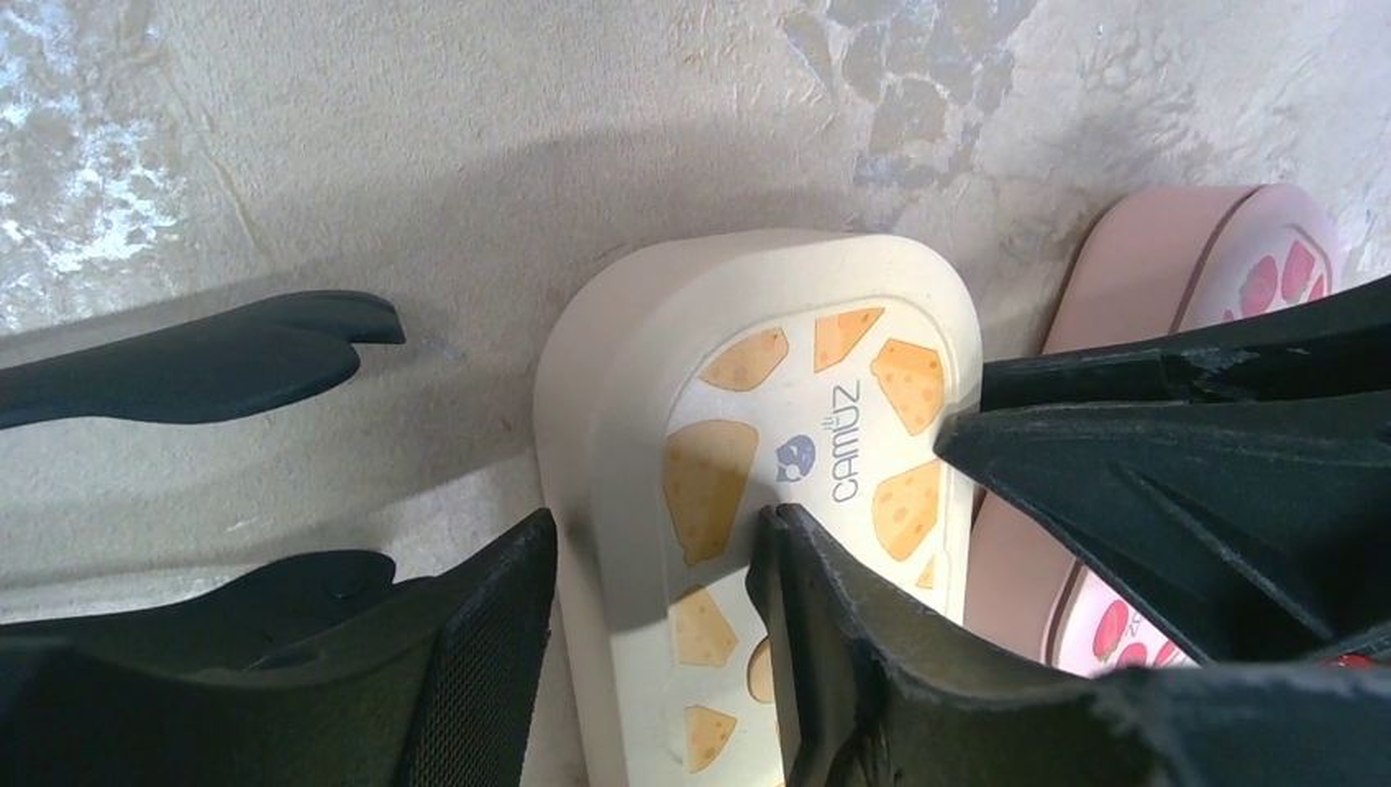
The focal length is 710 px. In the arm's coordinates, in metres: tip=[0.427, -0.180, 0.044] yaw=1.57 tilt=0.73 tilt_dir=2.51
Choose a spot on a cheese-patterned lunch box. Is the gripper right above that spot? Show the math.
Cheese-patterned lunch box: pixel (760, 359)
Going straight down, the gripper lands at: (668, 515)
Offset right in the picture ≈ 0.013 m
Offset up in the picture ≈ 0.035 m
Picture right, in the arm's axes = (cos(yaw), sin(yaw)) = (cos(1.57), sin(1.57)) = (0.001, 1.000)
Picture up, in the arm's axes = (-sin(yaw), cos(yaw)) = (-1.000, 0.001)
Move = offset right × picture right + offset up × picture up = 0.013 × (0.001, 1.000) + 0.035 × (-1.000, 0.001) = (-0.035, 0.013) m
Goal = tip + move = (0.427, -0.180) + (-0.035, 0.013) = (0.392, -0.167) m
Distance to move = √((-0.035)² + 0.013²) = 0.037 m
Lined up (within 0.02 m)? 0.037 ≥ 0.02, so no
